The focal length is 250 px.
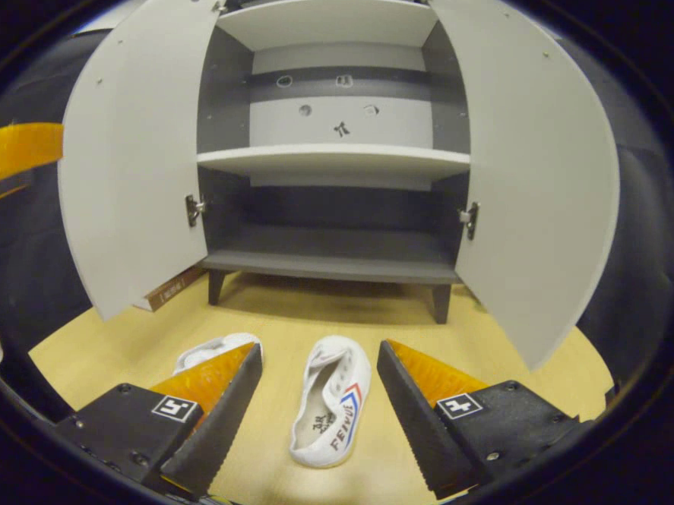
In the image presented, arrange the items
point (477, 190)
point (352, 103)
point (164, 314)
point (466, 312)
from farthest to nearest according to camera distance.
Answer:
1. point (352, 103)
2. point (466, 312)
3. point (164, 314)
4. point (477, 190)

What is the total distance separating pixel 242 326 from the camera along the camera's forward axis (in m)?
0.39

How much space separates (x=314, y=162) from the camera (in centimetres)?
40.7

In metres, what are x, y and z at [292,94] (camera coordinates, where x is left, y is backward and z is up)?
(0.105, -0.517, 0.481)

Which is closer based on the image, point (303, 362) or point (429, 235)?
point (303, 362)

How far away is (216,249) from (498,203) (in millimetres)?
485

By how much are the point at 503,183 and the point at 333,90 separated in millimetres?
514

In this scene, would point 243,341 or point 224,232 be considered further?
point 224,232

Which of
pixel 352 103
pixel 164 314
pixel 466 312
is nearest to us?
pixel 164 314

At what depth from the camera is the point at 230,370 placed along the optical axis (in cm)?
10.4

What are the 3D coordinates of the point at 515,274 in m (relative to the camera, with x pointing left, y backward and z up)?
(-0.195, -0.211, -0.026)

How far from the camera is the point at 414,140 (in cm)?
54.0

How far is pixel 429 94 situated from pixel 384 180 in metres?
0.31

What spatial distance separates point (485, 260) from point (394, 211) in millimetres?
365

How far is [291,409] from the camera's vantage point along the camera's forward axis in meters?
0.24

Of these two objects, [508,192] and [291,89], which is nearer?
[508,192]

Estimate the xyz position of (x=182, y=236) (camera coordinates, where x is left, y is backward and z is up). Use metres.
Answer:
(0.250, -0.339, 0.030)

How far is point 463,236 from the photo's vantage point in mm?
352

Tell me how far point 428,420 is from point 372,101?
0.68 meters

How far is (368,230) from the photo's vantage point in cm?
60.0

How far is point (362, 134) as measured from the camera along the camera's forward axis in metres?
0.55

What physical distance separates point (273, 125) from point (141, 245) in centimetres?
49.5

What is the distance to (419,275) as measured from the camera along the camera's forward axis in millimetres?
362
